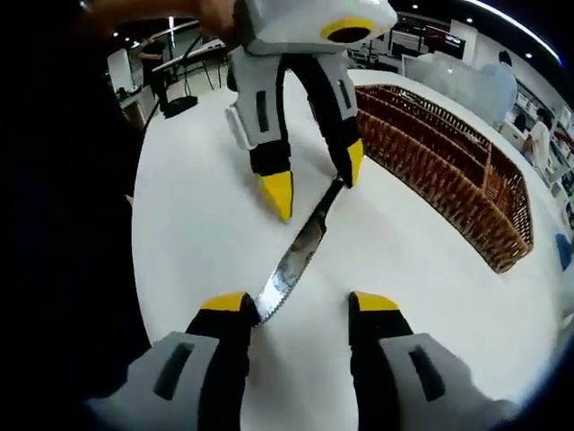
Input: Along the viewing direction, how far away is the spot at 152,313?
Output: The depth is 10 centimeters.
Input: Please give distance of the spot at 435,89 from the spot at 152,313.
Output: About 123 centimeters, straight-line.
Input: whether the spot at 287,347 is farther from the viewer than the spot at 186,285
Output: No.
